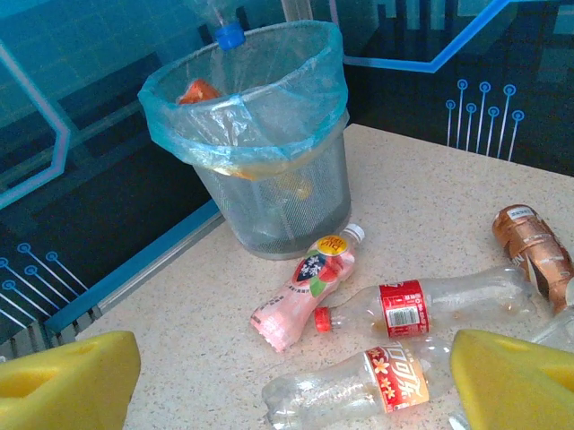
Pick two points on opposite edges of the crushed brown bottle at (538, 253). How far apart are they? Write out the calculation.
True size ≈ 5.2 cm
Endpoints: (522, 267), (556, 238)
Size in pixels = √((556 − 522)² + (267 − 238)²) = 45 px
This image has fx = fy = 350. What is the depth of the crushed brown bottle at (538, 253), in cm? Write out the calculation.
Distance from the camera = focal length × true size ÷ size in pixels = 350 × 5.2 ÷ 45 = 40.4 cm
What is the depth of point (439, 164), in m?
0.638
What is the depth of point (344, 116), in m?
0.461
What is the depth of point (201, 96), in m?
0.398
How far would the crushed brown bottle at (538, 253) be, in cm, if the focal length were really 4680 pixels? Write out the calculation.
Distance from the camera = focal length × true size ÷ size in pixels = 4680 × 5.2 ÷ 45 = 540.8 cm
